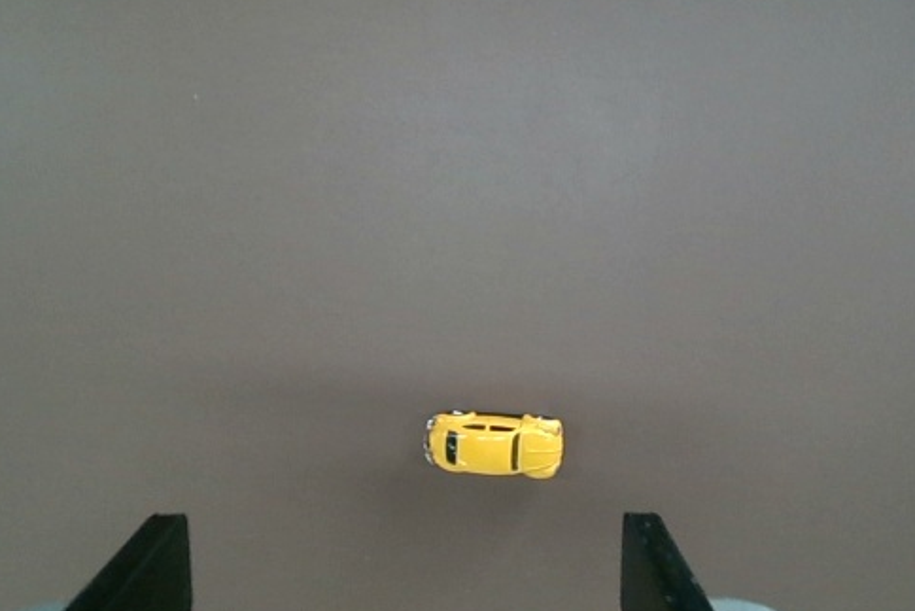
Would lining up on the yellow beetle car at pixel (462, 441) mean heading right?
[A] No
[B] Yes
[B]
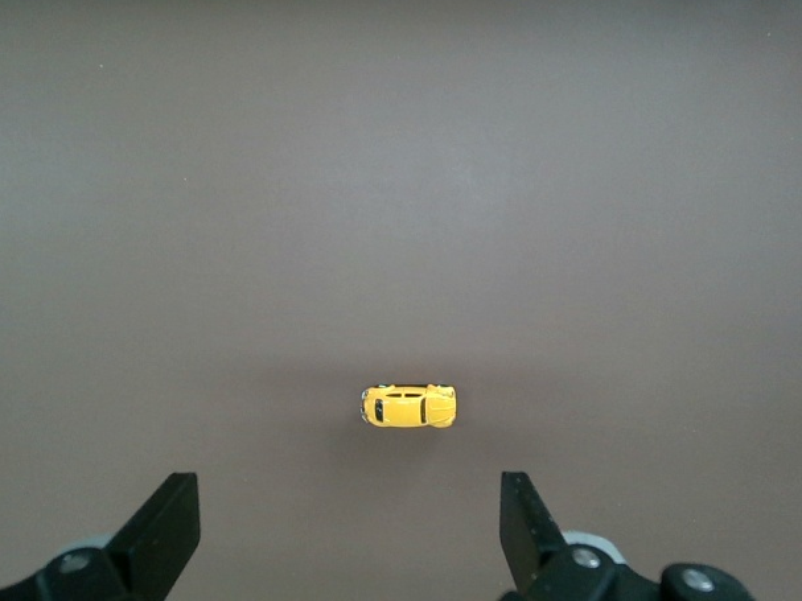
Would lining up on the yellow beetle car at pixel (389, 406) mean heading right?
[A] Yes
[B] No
[A]
